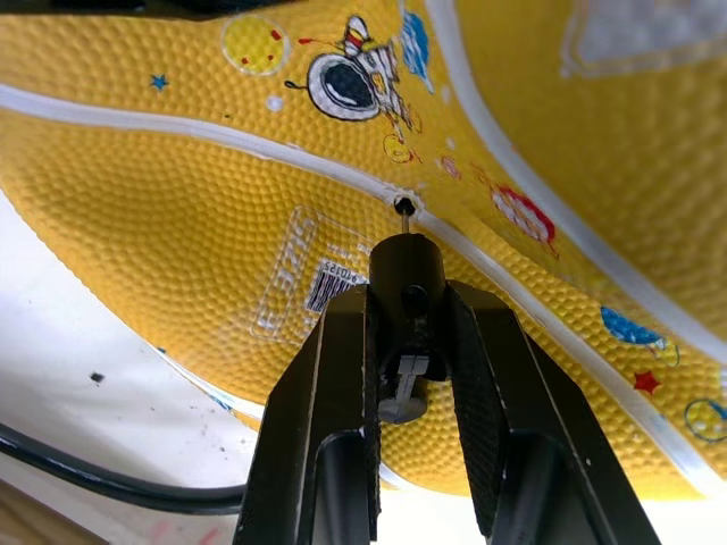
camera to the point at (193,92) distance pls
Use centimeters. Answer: 9.8
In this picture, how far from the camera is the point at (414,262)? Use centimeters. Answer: 9.5
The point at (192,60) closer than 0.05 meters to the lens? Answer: No
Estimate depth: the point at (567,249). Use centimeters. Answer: 7.0
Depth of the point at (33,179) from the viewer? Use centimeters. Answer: 9.5
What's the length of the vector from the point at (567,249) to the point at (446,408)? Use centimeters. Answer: 5.0
